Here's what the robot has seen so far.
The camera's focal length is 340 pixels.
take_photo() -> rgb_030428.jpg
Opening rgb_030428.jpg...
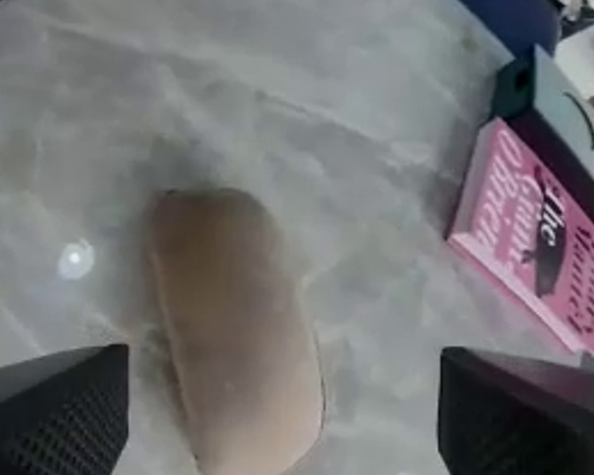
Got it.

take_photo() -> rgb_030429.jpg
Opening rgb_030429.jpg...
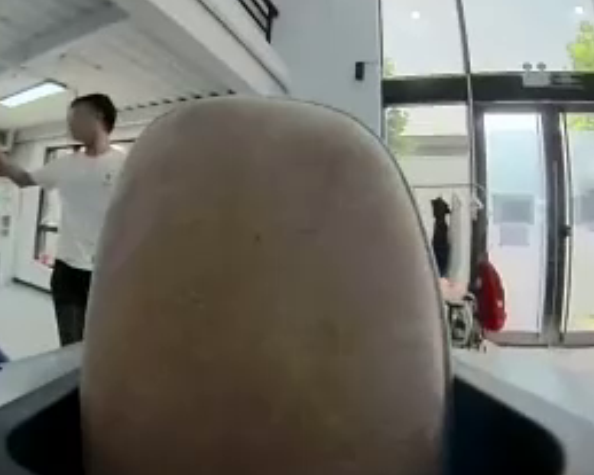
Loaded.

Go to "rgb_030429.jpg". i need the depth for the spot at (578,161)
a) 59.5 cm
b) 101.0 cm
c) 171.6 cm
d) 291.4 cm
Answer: d)
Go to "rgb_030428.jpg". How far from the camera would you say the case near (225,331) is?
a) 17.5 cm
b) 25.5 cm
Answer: a)
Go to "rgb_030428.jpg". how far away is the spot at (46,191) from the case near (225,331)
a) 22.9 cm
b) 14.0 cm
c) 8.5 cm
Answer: b)
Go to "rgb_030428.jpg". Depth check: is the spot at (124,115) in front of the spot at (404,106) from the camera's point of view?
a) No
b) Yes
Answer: b)
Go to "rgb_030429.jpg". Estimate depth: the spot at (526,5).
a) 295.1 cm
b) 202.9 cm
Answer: a)
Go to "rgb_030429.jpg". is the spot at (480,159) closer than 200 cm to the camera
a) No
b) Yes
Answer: a)
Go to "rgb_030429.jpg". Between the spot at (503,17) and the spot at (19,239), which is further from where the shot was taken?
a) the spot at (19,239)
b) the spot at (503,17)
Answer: a)
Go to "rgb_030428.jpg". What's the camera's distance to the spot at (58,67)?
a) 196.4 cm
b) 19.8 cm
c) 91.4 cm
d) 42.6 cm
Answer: b)
